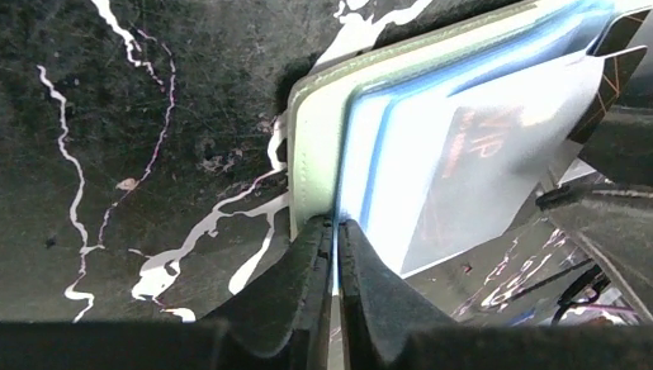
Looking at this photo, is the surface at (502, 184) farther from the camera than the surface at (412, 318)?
Yes.
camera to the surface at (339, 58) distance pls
The surface at (339, 58) appears at a camera distance of 10.4 cm.
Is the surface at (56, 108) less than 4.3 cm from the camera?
No.
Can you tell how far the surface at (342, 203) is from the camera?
Along the camera's viewing axis, the surface at (342, 203) is 13.8 cm out.
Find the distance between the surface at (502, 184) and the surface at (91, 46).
Going straight from the surface at (502, 184) to the surface at (91, 46) covers 12.5 cm.
